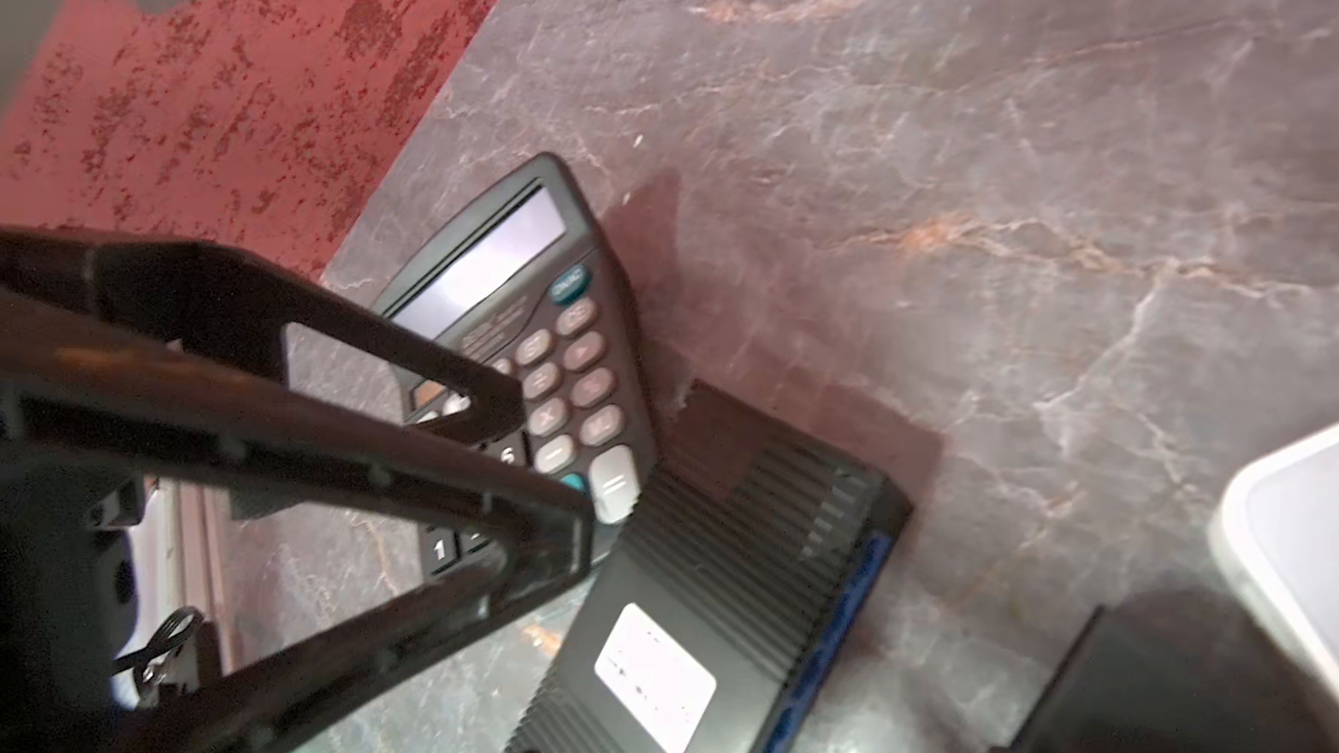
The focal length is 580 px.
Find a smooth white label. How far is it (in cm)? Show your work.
Pixel: (653, 676)
Opposite edges: (626, 707), (684, 649)
Span in the image = sqrt((684 - 626)^2 + (707 - 649)^2) = 82 px
Physical span: about 2.1 cm
Depth = focal length * physical span / span in the image = 580 * 2.1 / 82 = 14.9 cm
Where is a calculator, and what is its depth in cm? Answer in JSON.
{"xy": [510, 287], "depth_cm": 22.8}
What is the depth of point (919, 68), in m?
0.19
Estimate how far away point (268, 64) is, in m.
0.39
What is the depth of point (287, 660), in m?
0.08
